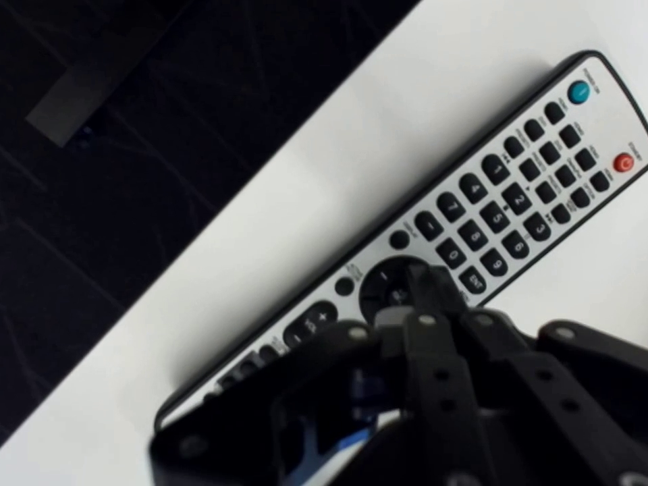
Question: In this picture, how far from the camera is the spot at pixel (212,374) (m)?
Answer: 0.175 m

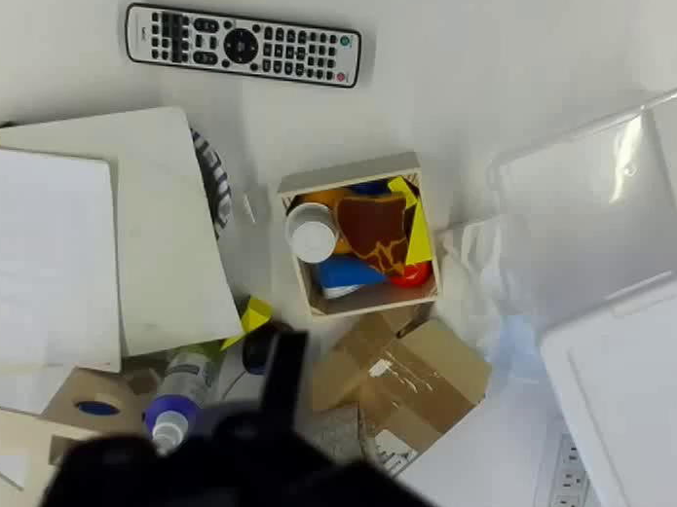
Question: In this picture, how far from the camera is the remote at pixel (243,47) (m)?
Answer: 0.642 m

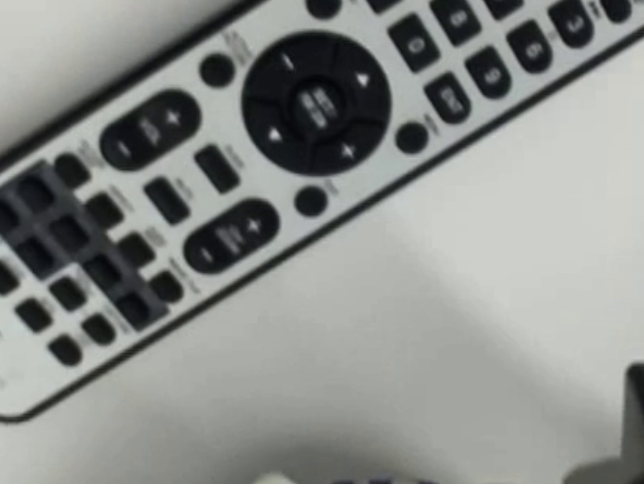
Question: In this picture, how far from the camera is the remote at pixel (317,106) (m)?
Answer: 0.237 m

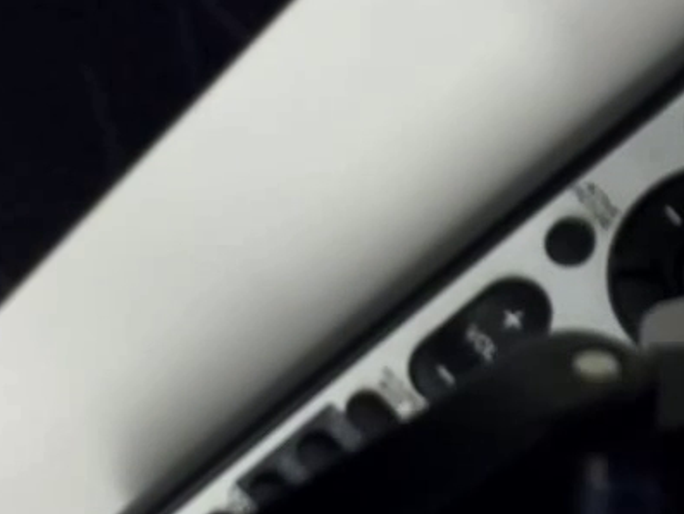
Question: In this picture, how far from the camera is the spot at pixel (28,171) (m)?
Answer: 0.902 m

